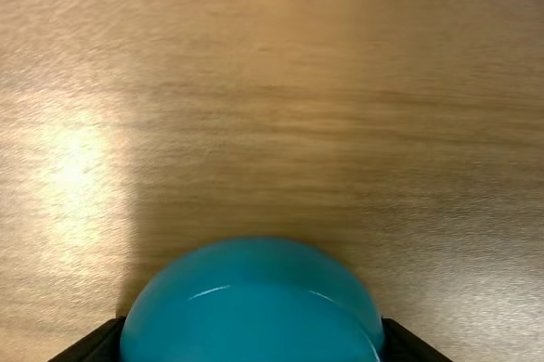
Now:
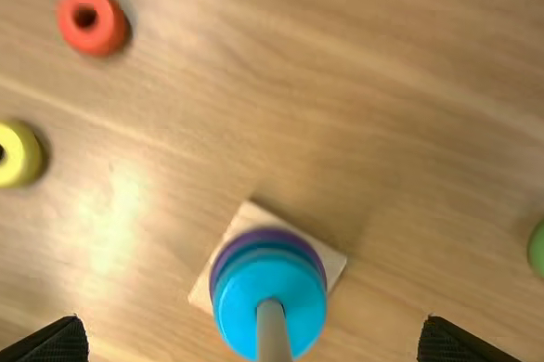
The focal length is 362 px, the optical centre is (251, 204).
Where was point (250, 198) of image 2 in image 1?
out of view
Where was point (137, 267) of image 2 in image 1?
out of view
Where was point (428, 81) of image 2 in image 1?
out of view
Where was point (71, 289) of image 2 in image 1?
out of view
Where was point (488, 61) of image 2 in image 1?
out of view
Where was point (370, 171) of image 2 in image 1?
out of view
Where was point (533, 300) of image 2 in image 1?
out of view
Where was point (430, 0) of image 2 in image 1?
out of view
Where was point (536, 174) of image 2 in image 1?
out of view
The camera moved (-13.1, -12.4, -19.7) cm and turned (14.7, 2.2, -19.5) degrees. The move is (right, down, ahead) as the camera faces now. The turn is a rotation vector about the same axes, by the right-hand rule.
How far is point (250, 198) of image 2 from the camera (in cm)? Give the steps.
Same point in image 1: out of view, so can't triangulate
Estimated depth ≈ 26.6 cm
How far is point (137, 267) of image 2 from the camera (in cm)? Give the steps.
Same point in image 1: out of view, so can't triangulate
Estimated depth ≈ 27.1 cm
